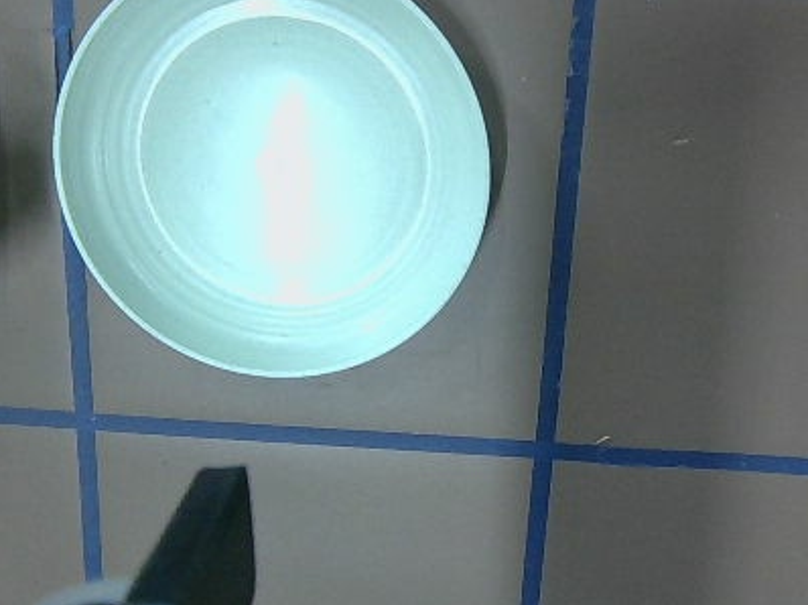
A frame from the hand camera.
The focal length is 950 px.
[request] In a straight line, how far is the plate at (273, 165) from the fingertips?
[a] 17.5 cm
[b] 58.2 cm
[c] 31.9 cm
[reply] [c]
